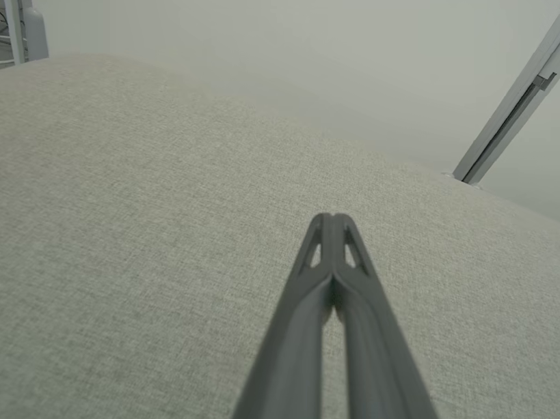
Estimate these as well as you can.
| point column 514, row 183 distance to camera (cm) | 67.7 |
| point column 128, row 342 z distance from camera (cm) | 18.6 |
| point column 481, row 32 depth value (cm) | 54.0 |
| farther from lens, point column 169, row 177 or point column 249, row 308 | point column 169, row 177 |
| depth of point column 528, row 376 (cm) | 20.6 |
